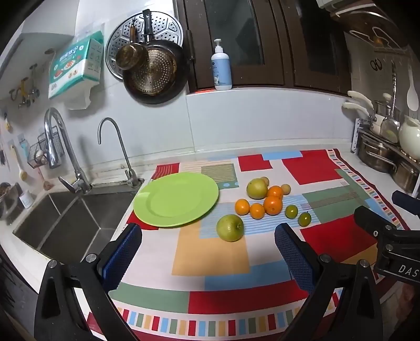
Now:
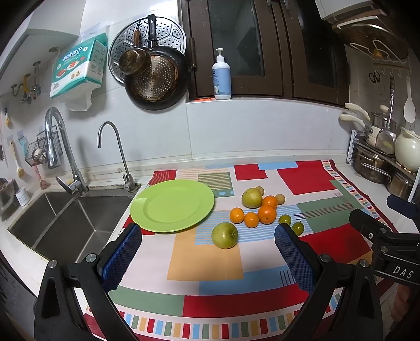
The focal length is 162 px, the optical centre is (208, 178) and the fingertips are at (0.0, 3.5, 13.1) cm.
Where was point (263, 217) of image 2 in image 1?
[269, 208]
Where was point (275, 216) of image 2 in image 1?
[281, 207]
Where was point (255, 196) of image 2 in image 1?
[260, 187]
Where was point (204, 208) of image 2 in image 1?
[208, 201]
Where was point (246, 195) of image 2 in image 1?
[251, 186]
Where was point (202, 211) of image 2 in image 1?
[206, 203]
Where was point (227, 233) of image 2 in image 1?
[232, 225]
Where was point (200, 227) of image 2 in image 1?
[204, 220]
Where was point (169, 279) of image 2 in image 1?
[174, 275]
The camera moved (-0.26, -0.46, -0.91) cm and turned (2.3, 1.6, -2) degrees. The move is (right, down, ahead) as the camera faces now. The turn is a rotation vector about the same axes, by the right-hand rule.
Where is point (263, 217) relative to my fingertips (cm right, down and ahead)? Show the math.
In image 1: (269, 208)
Lens distortion: small
Without the rotation = (269, 208) rotated by (-2.3, -1.6, 2) degrees = (263, 216)
Disparity in y = 216 - 217 = -1 px, too small to triangulate
Depth: about 31.8 cm
Right of the camera: about 11.7 cm
Down from the camera: about 8.3 cm
From the fingertips = (right, down, depth) - fingertips = (11.7, 8.3, 31.8) - (0.0, 3.5, 13.1) = (11.7, 4.8, 18.7) cm
Between the fingers? no
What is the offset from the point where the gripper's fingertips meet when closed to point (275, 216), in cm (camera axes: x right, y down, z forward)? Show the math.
In image 1: (281, 207)
Lens distortion: small
Without the rotation = (281, 207) rotated by (-2.3, -1.6, 2) degrees = (275, 216)
Disparity in x = 275 - 275 = 0 px, too small to triangulate
Depth: about 31.7 cm
Right of the camera: about 14.3 cm
Down from the camera: about 8.2 cm
From the fingertips = (right, down, depth) - fingertips = (14.3, 8.2, 31.7) - (0.0, 3.5, 13.1) = (14.3, 4.7, 18.6) cm
Between the fingers? no
